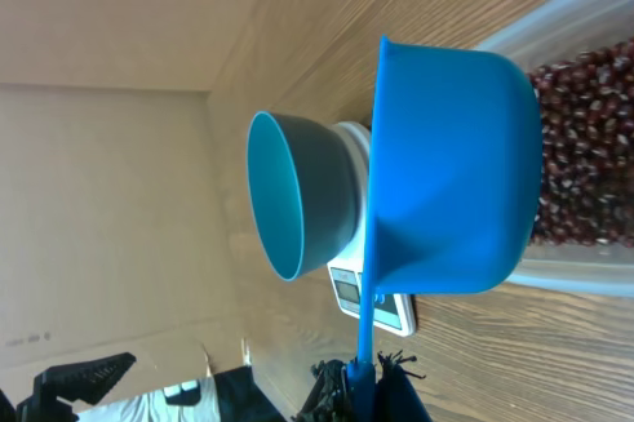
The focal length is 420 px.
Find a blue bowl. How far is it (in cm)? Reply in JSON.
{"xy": [300, 174], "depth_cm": 34.2}
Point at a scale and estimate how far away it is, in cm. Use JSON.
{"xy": [393, 305], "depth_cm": 41.4}
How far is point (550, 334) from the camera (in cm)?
27.7
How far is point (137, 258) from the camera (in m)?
1.081
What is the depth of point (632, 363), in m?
0.232
